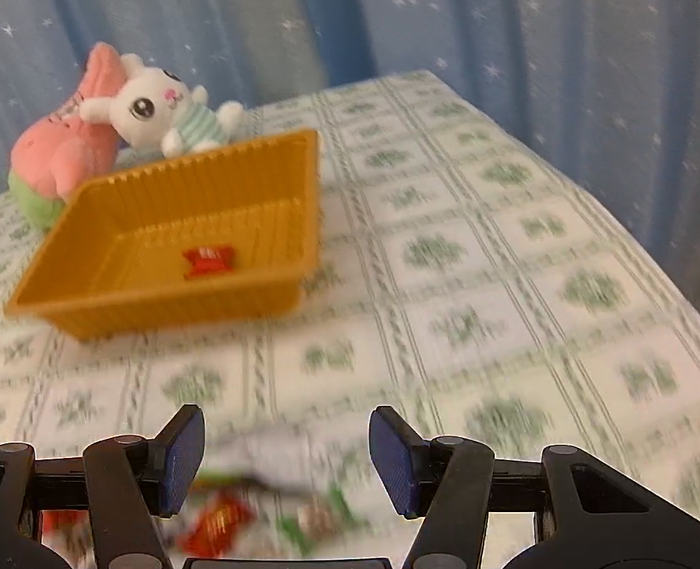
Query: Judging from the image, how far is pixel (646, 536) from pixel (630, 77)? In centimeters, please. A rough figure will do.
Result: The 3D distance between pixel (646, 536) and pixel (630, 77) comes to 89 centimeters.
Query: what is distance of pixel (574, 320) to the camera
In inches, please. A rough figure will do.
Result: From the viewpoint of this photo, pixel (574, 320) is 13 inches away.
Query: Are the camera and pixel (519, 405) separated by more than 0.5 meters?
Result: No.
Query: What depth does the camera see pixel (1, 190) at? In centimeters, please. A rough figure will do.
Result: Relative to the camera, pixel (1, 190) sits at a depth of 103 centimeters.
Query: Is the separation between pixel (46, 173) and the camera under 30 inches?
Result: Yes.
